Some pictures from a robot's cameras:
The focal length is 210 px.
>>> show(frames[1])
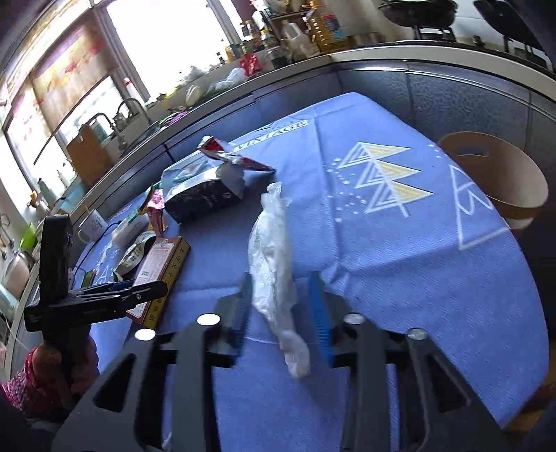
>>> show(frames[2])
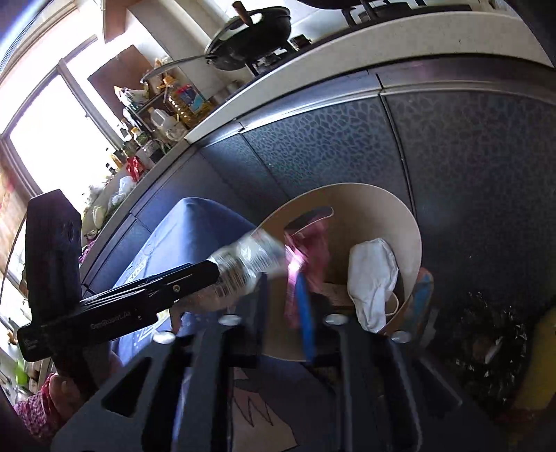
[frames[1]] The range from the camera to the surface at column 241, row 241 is 23.7 cm.
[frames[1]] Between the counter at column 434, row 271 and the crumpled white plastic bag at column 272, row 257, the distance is 12.0 cm.
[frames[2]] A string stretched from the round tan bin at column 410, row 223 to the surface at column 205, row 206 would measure 39.0 cm.
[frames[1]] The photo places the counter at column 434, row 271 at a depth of 12.6 cm.
